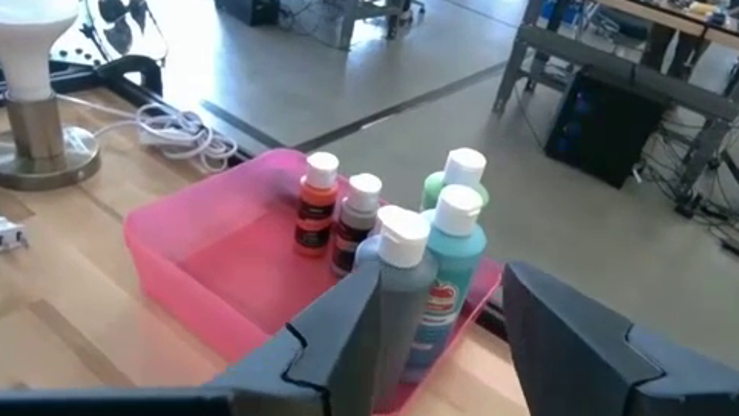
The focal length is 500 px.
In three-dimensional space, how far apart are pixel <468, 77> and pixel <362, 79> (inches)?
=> 32.4 in
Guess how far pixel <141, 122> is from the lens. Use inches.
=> 23.3 in
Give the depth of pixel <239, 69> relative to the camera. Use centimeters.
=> 286.8 cm
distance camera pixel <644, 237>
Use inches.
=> 87.1 in
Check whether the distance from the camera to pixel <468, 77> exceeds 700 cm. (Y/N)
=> N
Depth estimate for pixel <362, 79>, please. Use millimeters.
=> 3091 mm
